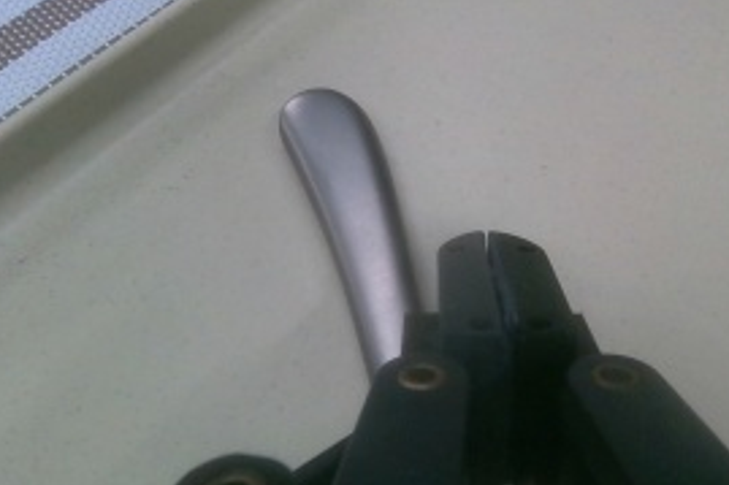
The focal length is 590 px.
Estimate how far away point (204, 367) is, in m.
0.108
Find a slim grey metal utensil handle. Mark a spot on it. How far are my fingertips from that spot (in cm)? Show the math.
Where the fingertips would meet: pixel (478, 285), depth: about 11.4 cm
Slim grey metal utensil handle: pixel (326, 128), depth: about 12.7 cm
Forward = object depth - fingertip depth = 12.7 - 11.4 = 1.3 cm
Right of the fingertips: about -3.2 cm
Down from the fingertips: about -3.3 cm
Total distance = sqrt(forward^2 + right^2 + down^2) = sqrt(1.3^2 + (-3.2)^2 + (-3.3)^2) = 4.8 cm
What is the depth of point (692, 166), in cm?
13.2
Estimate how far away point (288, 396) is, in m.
0.107
